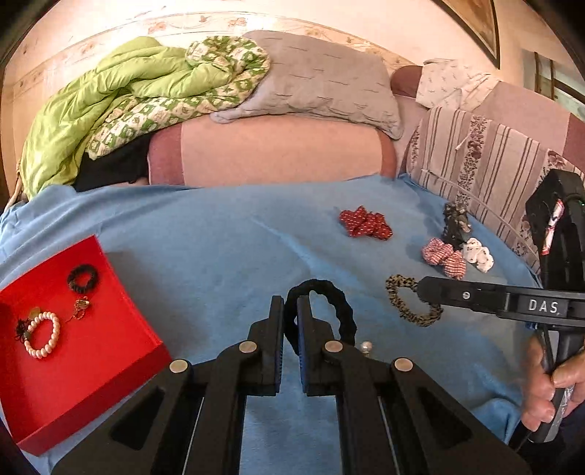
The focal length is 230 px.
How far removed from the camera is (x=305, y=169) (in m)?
0.615

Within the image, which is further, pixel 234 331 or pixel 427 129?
pixel 427 129

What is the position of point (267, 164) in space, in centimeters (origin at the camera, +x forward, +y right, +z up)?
(57.0, -6.3, 21.1)

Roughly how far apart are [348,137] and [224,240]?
1.741ft

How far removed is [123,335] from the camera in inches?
6.85

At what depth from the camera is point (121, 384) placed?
11.7 cm

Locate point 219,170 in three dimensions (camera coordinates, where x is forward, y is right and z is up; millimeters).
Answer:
(533, -181, 187)

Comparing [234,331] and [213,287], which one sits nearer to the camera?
[234,331]

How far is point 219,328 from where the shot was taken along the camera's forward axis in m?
0.212

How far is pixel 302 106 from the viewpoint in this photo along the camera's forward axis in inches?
21.53

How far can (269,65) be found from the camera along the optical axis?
462 mm

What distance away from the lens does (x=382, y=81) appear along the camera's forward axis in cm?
64.5

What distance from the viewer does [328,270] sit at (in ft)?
1.007

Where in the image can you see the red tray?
(109, 365)

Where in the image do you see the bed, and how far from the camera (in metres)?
[219,237], 0.343 metres

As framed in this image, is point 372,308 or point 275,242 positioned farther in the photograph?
point 275,242

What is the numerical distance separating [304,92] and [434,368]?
675mm

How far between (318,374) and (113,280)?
0.962 feet

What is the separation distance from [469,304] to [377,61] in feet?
3.198

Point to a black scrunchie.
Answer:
(328, 303)
